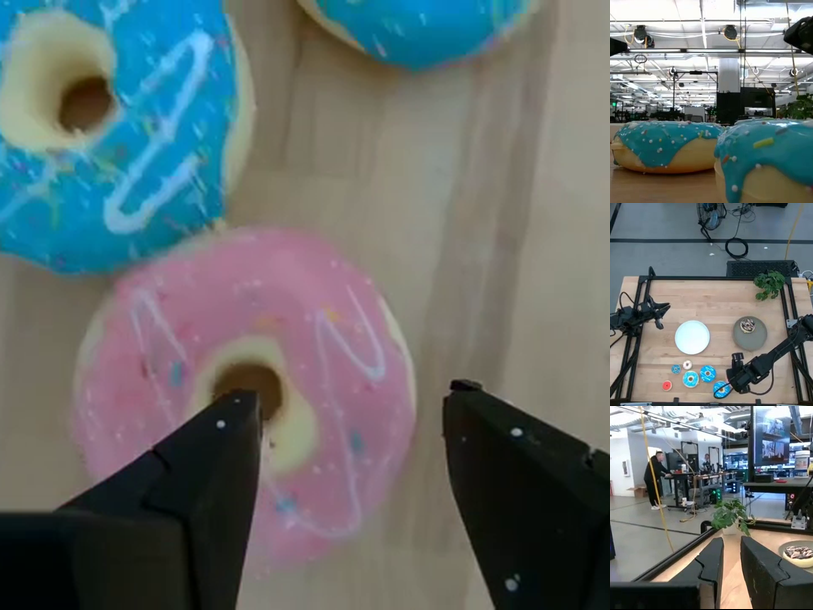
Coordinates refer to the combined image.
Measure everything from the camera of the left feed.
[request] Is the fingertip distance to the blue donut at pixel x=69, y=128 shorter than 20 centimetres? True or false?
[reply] true
